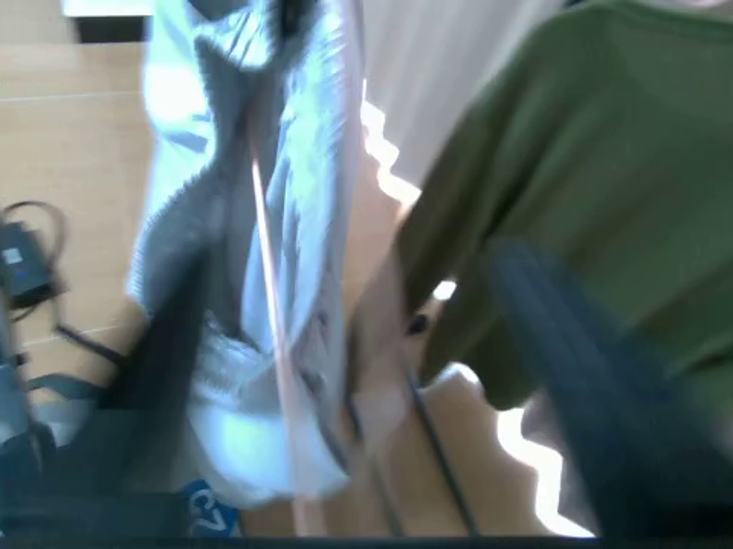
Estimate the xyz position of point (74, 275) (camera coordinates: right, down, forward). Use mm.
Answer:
(-710, 2, 1142)

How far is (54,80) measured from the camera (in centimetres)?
145.8

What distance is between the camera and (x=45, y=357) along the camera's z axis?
1.01m

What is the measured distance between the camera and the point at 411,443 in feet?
3.38

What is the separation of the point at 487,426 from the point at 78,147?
130.6 centimetres

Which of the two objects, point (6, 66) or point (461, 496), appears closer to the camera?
point (461, 496)

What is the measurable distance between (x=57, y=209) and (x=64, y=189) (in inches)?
2.70

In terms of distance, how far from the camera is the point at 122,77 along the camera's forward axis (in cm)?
151.8

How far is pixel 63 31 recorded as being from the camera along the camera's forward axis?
1.58 metres

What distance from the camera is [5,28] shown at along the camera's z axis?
1537 millimetres

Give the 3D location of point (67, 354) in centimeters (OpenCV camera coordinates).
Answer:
(-65.5, 17.6, 102.9)

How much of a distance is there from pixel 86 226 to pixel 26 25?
2.966 ft

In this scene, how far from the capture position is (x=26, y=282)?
3.407ft

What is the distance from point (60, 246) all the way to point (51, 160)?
0.30 meters

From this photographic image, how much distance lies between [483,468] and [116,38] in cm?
173.2

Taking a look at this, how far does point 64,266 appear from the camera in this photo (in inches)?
45.24

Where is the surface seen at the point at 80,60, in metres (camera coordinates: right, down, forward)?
(-0.929, -0.697, 1.523)

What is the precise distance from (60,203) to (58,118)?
32.8 cm

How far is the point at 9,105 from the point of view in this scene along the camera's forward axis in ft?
4.50
